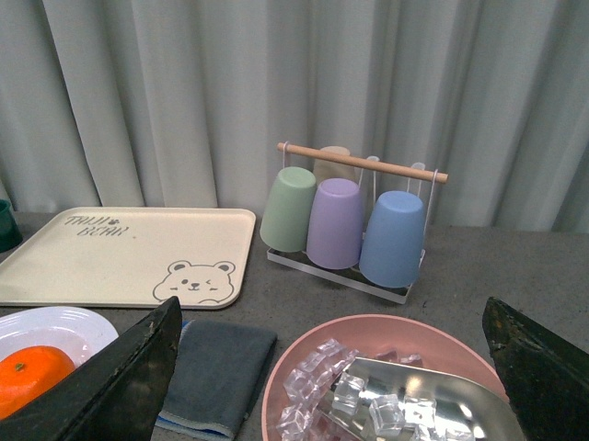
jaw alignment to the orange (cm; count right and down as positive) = (-26, 23)
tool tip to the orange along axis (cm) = 16
